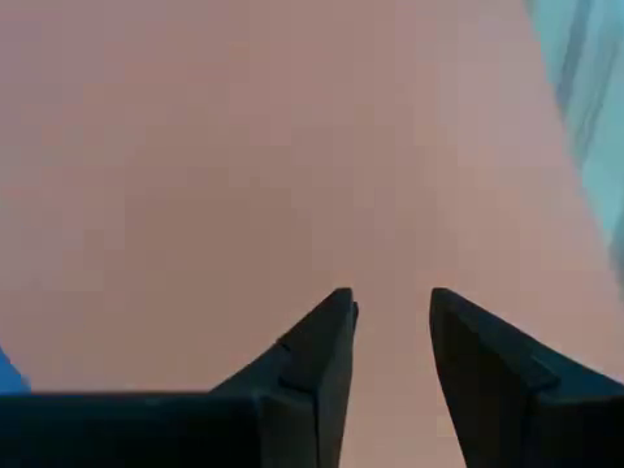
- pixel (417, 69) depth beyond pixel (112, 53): 2.9cm
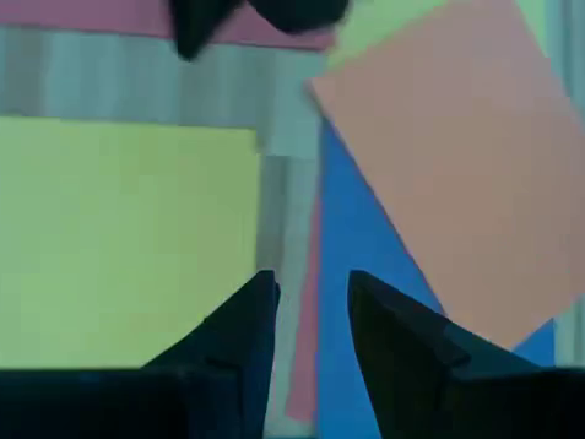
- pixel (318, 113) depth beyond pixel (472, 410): 30.3cm
